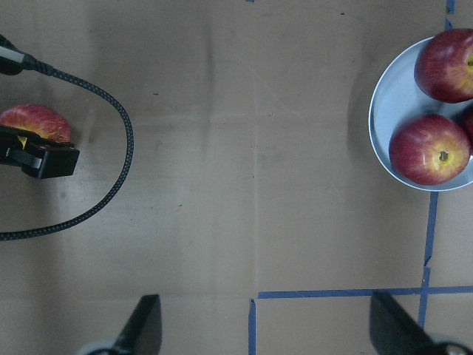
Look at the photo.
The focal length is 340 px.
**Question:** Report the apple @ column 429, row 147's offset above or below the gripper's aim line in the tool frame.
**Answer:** 6.9 cm up

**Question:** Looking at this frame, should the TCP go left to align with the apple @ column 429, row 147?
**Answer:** no

